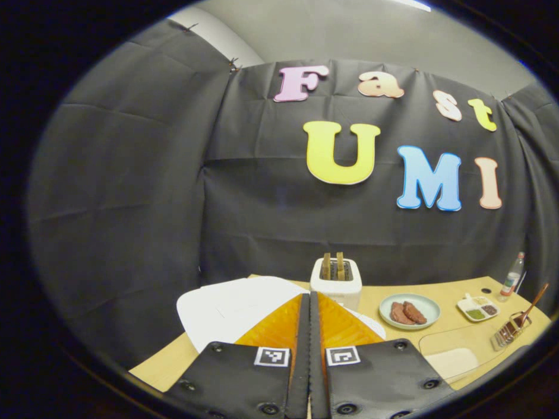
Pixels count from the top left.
Q1. Of the spot at (319, 141) and the spot at (218, 231), which is a longer way from the camera?
A. the spot at (319, 141) B. the spot at (218, 231)
A1. B

Q2. Where along the depth axis is the spot at (220, 216), counting from the camera?
A. 78.1 inches B. 16.2 inches C. 35.6 inches D. 7.4 inches
A2. C

Q3. Q: distance between the spot at (432, 114) and the spot at (218, 231)?
A. 51.5 inches B. 96.1 inches
A3. A

Q4. Which is at less depth: the spot at (378, 101) or the spot at (188, 285)?
A. the spot at (378, 101) B. the spot at (188, 285)
A4. A

Q5. Distance between the spot at (378, 101) and the spot at (188, 285) please
A. 94.0 inches B. 57.7 inches
A5. B

Q6. Measure the straight-line distance from the spot at (287, 229) to the spot at (319, 141).
A. 9.7 inches B. 18.4 inches C. 2.7 inches D. 5.2 inches
A6. B

Q7. What distance separates the spot at (287, 229) from the camera?
A. 32.1 inches B. 47.7 inches
A7. A

Q8. Quick one: depth of the spot at (432, 114)?
A. 53.1 inches B. 24.6 inches
A8. B

